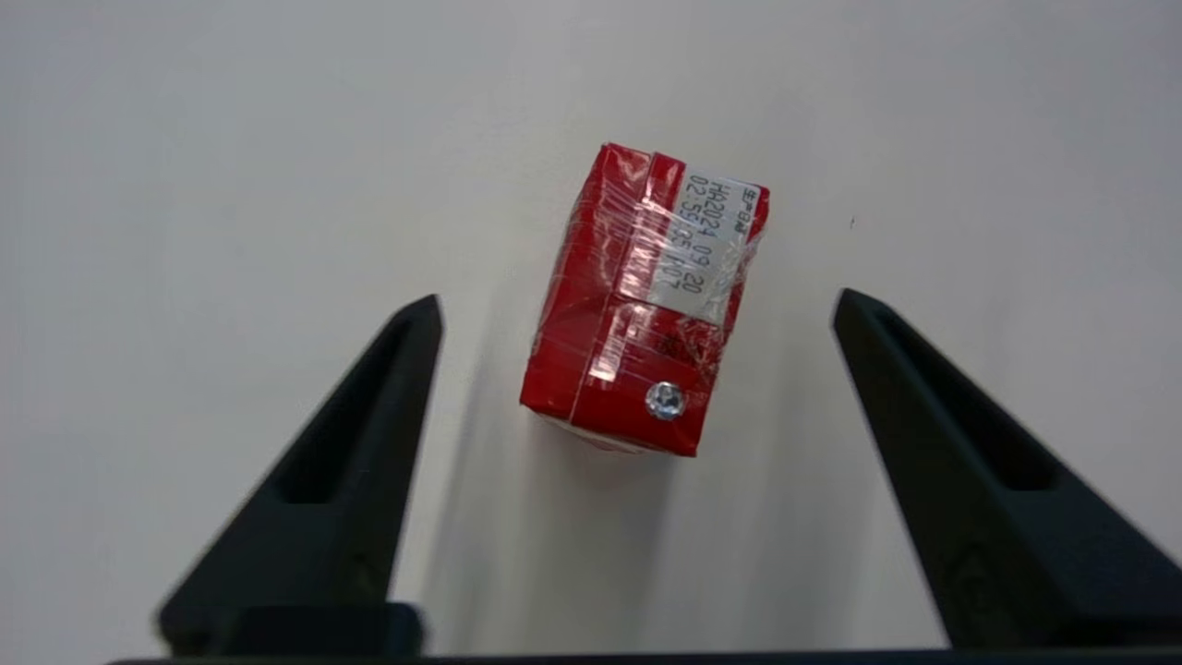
Query: Report the longest visible dimension of the milk. (in millimeters) Just the number.
Result: 49
Query: How wide does the milk measure in millimeters? Just the number.
Result: 31
Query: Which is farther from the spot the photo was taken from, the milk or the white table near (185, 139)?
Result: white table
Query: what's the real distance the white table to the milk near (641, 306)
(in millimeters) Just the number.
Result: 170
